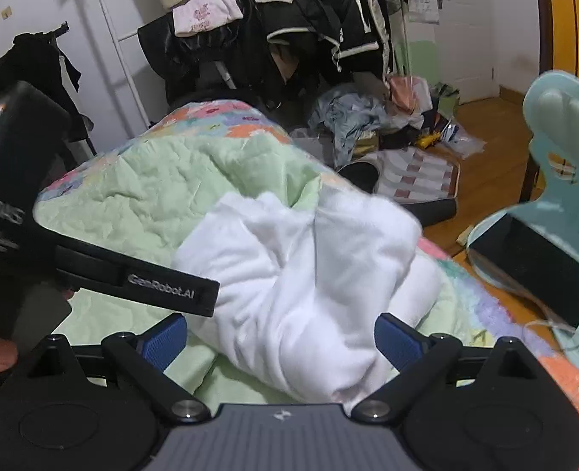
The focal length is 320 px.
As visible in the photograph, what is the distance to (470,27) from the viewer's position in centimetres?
189.1

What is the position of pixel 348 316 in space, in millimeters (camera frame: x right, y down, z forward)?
(38, 51, 196)

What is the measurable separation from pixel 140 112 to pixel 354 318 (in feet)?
5.005

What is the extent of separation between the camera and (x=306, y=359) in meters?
0.184

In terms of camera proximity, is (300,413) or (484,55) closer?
(300,413)

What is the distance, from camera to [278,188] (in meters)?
0.367

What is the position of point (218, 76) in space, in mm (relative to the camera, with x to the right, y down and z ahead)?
(-307, -699, 1250)

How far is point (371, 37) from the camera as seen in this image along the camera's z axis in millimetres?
1195

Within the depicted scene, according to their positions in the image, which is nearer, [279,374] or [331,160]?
[279,374]

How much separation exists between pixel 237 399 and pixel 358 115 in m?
1.392

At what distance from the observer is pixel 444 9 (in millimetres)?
1736

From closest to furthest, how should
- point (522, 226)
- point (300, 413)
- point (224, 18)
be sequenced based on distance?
point (300, 413)
point (522, 226)
point (224, 18)

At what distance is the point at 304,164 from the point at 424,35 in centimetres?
202.2

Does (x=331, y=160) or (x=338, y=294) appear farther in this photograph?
(x=331, y=160)

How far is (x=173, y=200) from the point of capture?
0.466m

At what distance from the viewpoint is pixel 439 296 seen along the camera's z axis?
0.261 metres

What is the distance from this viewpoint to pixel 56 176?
1079 millimetres

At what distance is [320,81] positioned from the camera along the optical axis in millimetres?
1430

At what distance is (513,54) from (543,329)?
2.885 meters

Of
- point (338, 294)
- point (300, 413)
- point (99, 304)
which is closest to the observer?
point (300, 413)

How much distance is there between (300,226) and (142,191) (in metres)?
0.382

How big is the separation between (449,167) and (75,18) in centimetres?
208.5

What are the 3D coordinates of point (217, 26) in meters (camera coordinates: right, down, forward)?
(-0.279, -0.828, 1.036)
